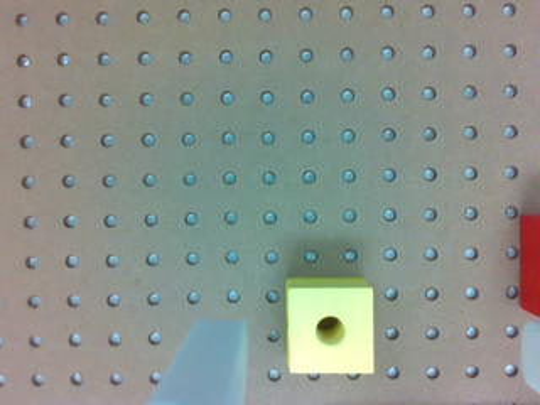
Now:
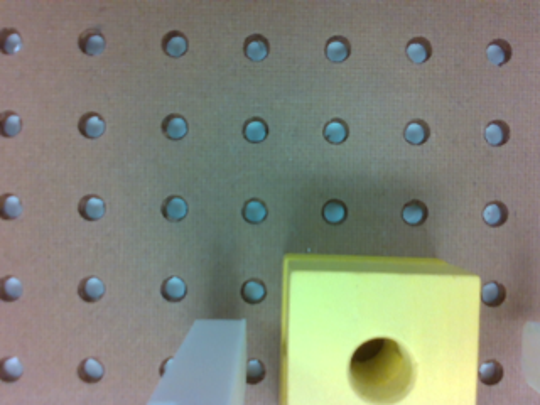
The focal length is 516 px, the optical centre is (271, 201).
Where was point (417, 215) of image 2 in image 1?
[352, 256]
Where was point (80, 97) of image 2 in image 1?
[185, 205]
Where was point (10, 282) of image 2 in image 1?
[154, 296]
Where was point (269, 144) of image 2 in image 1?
[277, 224]
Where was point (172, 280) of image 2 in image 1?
[232, 292]
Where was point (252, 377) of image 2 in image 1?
[273, 339]
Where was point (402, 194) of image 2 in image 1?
[344, 246]
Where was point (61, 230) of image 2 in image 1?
[178, 270]
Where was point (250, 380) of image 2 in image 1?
[272, 340]
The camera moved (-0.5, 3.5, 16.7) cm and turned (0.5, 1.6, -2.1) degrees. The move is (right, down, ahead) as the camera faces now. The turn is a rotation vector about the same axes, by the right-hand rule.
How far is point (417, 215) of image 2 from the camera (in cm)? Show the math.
In image 1: (352, 256)
Lens distortion: small
With the camera's turn undone = (352, 256) rotated by (-0.5, -1.6, 2.1) degrees = (335, 263)
Shift in x = 335 - 417 = -82 px
Pixels from centre = 335 - 271 = 64 px
Depth = (focal length × move right - pixels from centre × move ahead) / shift = (516 × (-0.5) - 64 × 16.7) / (-82) = (-258 - 1068.8) / (-82) = -1326.8 / (-82) = 16.2 cm
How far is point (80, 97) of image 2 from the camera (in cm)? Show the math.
In image 1: (185, 205)
Lens distortion: small
With the camera's turn undone = (185, 205) rotated by (-0.5, -1.6, 2.1) degrees = (170, 206)
Shift in y = 206 - 97 = 109 px
Pixels from centre = 206 - 201 = 5 px
Depth = (focal length × move down - pixels from centre × move ahead) / shift = (516 × 3.5 - 5 × 16.7) / 109 = (1806 - 83.5) / 109 = 1722.5 / 109 = 15.8 cm
